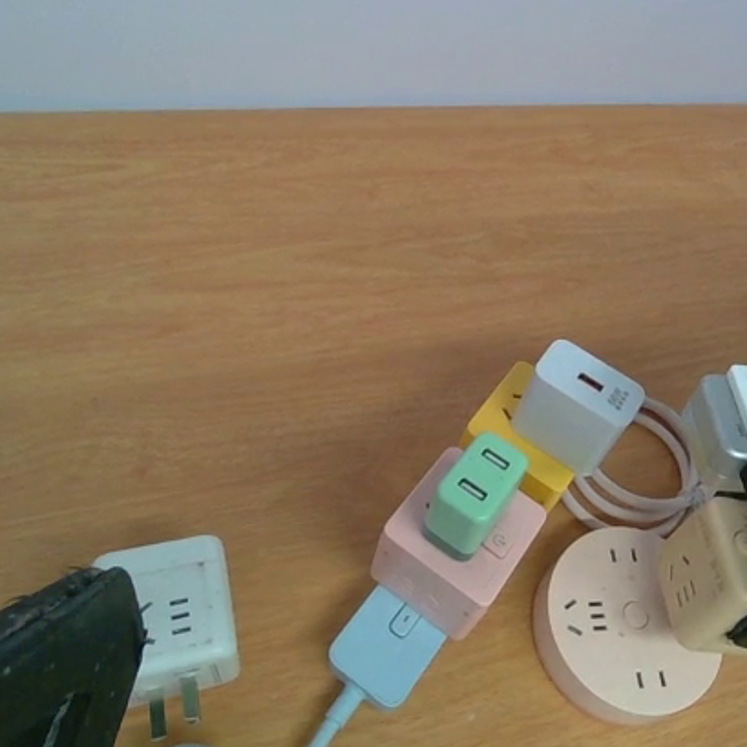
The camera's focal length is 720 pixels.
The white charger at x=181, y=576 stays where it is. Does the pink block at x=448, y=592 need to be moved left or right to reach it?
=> Left
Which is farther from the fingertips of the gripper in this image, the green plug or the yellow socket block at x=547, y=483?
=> The yellow socket block
